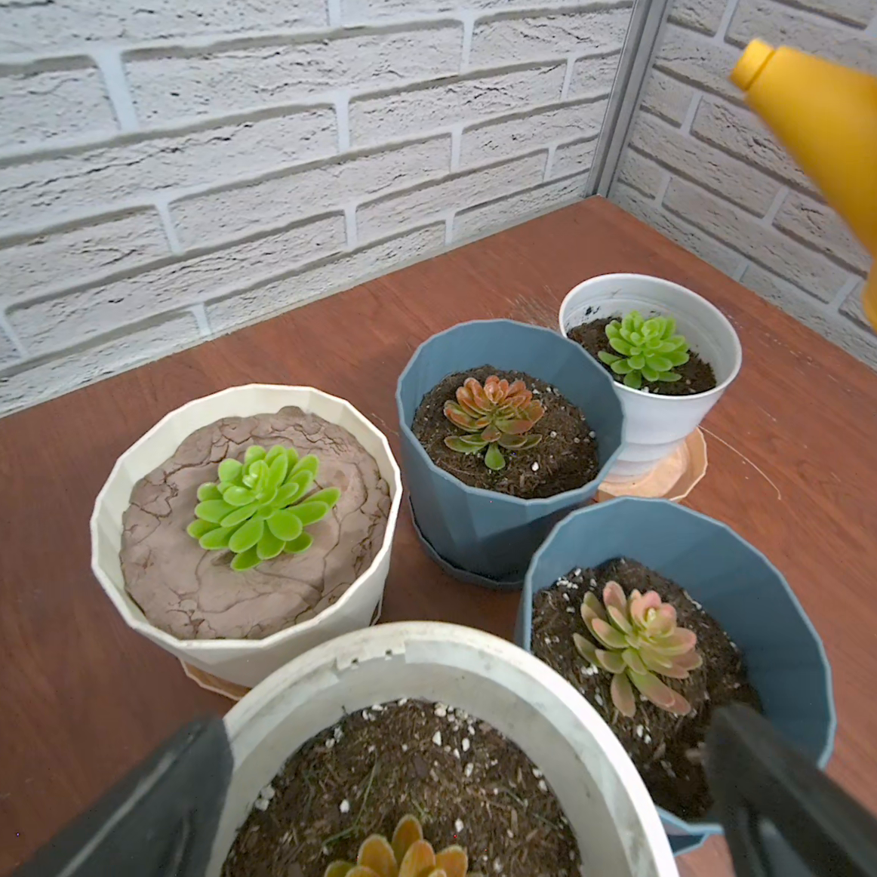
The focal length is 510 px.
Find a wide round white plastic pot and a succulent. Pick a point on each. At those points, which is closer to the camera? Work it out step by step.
Wide round white plastic pot: at (239, 661), depth ≈ 21.7 cm
Succulent: at (254, 510), depth ≈ 24.0 cm
Depths: 21.7 < 24.0
Closer to the camera: wide round white plastic pot
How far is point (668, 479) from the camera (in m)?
0.426
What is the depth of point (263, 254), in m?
0.501
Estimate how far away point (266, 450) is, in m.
0.285
